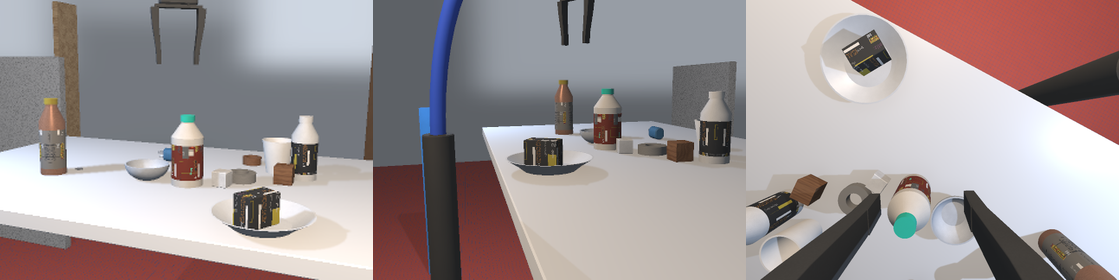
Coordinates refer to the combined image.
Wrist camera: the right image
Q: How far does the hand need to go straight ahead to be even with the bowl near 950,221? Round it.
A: Looks like 0.24 metres.
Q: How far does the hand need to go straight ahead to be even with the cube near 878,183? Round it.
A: Looks like 0.22 metres.
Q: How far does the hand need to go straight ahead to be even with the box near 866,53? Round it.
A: Looks like 0.19 metres.
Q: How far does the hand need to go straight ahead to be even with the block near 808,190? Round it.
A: Looks like 0.21 metres.
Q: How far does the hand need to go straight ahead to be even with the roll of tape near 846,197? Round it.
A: Looks like 0.23 metres.
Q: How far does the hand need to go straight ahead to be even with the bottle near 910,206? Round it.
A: Looks like 0.13 metres.
